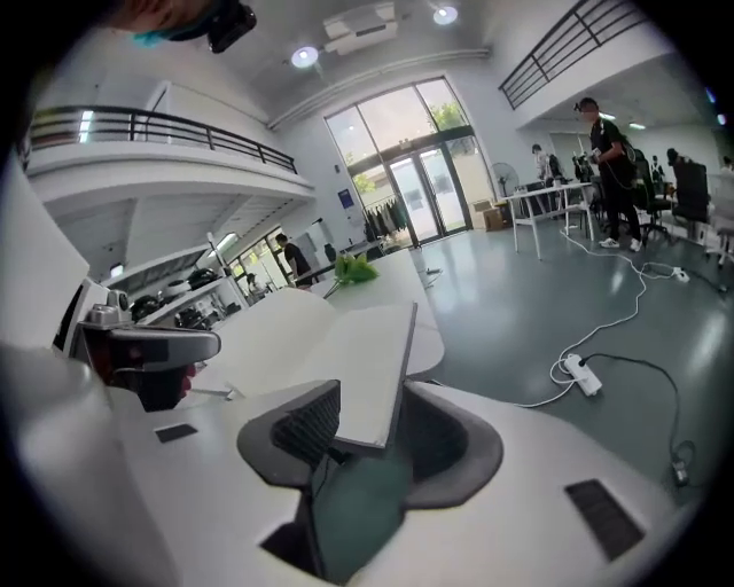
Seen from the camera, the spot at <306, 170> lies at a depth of 3.9m.
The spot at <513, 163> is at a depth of 3.0m.
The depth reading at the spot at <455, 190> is 4.0m.
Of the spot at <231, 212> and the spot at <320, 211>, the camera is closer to the spot at <231, 212>.
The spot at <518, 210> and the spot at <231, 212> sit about 6.3m from each other.
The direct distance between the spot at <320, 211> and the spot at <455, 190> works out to 3.7m.
